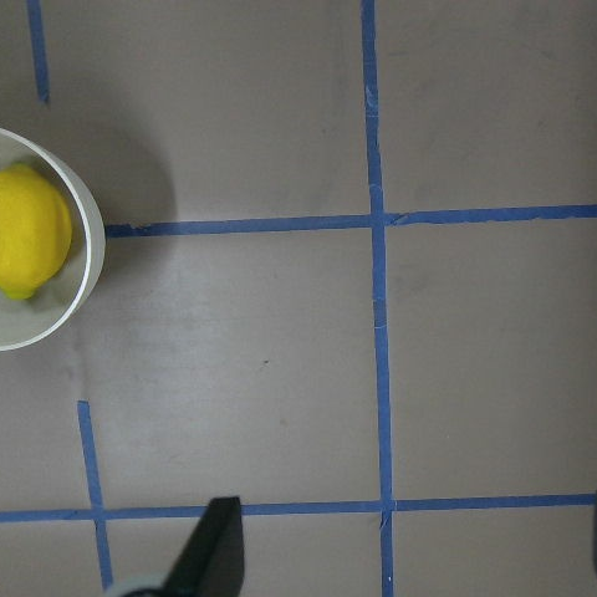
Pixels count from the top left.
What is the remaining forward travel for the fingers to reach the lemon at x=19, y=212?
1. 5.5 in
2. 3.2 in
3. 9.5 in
3
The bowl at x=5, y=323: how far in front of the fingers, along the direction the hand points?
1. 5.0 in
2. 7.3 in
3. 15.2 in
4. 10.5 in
4
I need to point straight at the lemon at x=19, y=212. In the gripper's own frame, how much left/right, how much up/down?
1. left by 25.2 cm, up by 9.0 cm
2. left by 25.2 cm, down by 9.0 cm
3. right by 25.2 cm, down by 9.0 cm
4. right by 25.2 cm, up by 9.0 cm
1
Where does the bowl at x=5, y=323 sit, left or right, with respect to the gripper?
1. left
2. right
1
